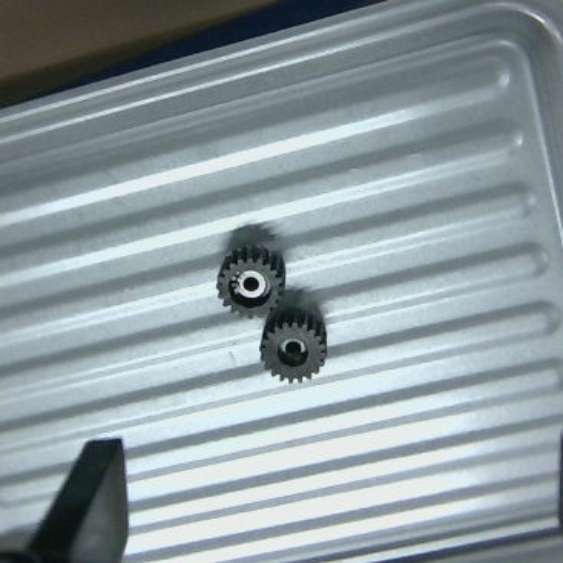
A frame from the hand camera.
Please tell me if, in the camera image, the end effector must shift up or down to be aimed at the small black toothed bearing gear @ x=253, y=270.
Up
What lateral and vertical jog brings the TCP onto the line toward the tray @ x=11, y=264?
Left 4.0 inches; up 1.1 inches
would 1.8 inches of forward travel leave the gripper short of the small black toothed bearing gear @ x=253, y=270
Yes
How far should the hand move laterally to line up with the small black toothed bearing gear @ x=253, y=270?
Left 0.9 inches
